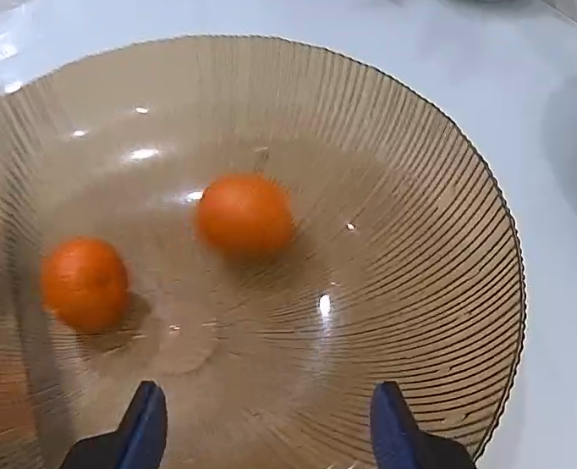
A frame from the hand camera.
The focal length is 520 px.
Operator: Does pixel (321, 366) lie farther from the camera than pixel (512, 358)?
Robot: Yes.
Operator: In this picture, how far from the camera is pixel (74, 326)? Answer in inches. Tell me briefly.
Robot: 8.6 inches.
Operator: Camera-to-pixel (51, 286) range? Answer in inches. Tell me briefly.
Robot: About 8.3 inches.
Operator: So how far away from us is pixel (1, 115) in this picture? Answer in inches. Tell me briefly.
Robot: The camera is 9.4 inches from pixel (1, 115).
